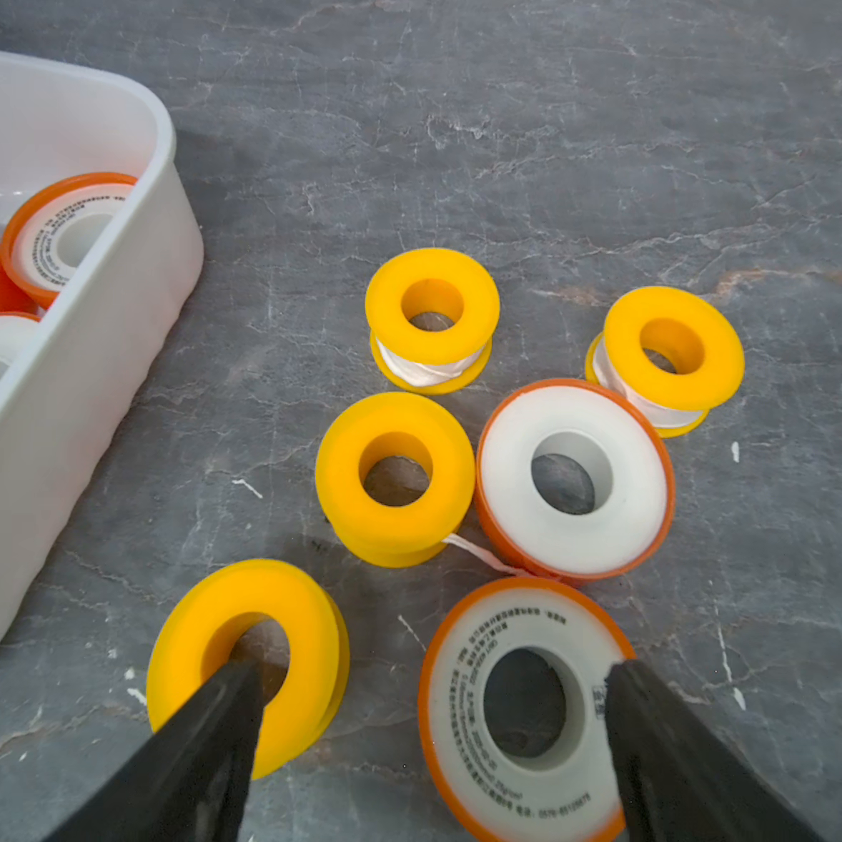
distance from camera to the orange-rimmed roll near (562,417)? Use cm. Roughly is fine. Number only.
19
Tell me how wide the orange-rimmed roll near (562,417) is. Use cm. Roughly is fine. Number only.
7
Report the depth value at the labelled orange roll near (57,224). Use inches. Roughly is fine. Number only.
9
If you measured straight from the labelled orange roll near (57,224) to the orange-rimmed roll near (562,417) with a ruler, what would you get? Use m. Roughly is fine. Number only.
0.24
